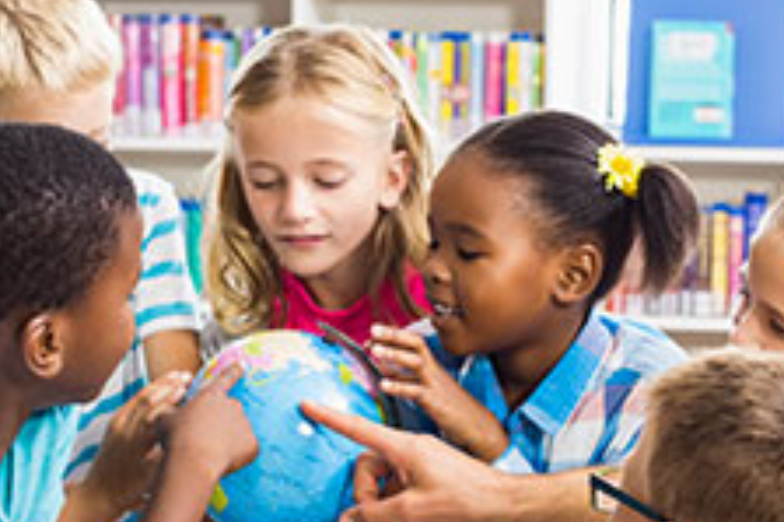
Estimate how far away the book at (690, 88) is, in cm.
508.6
